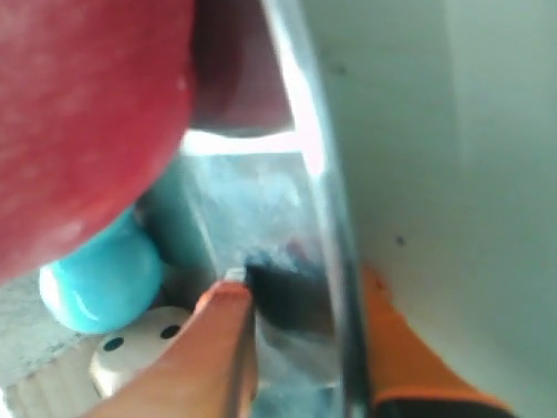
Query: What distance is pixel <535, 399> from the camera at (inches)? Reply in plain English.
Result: Roughly 4 in from the viewpoint.
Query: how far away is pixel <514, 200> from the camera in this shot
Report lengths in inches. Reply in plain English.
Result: It's 4 in away.
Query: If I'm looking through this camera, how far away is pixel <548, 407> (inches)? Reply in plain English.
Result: It's about 4 in away.
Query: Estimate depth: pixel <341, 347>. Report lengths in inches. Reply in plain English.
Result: Estimated at 3 in.
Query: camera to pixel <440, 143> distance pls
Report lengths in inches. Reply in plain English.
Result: Roughly 4 in from the viewpoint.
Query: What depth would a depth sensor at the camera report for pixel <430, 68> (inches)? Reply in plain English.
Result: 4 in or so.
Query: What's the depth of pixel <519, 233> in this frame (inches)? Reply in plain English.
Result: About 4 in.
